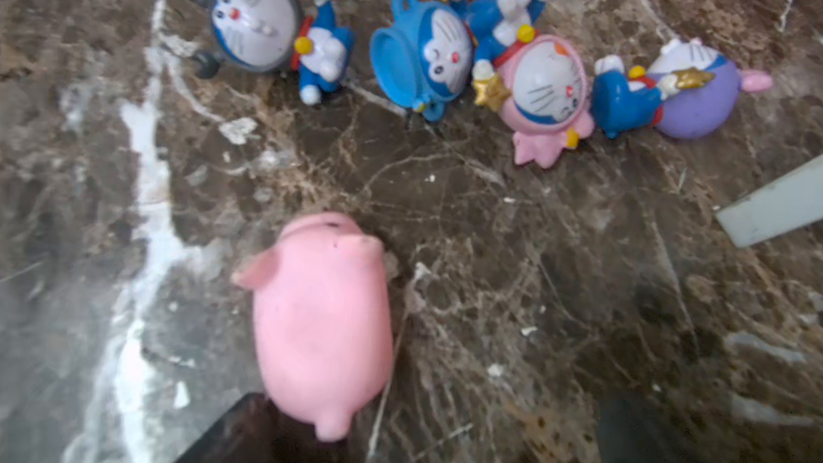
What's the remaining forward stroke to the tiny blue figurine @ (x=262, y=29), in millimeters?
63 millimeters
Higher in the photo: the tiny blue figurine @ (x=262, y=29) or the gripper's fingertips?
The tiny blue figurine @ (x=262, y=29)
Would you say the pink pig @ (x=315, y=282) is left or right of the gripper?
Left
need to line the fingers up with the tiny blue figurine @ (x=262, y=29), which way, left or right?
Left
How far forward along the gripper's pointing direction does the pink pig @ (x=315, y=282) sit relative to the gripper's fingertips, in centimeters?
1.0 centimeters
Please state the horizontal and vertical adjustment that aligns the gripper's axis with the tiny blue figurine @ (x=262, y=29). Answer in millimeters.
Left by 53 millimeters, up by 70 millimeters
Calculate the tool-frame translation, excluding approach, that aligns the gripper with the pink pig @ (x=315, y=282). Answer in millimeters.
Left by 29 millimeters, up by 26 millimeters
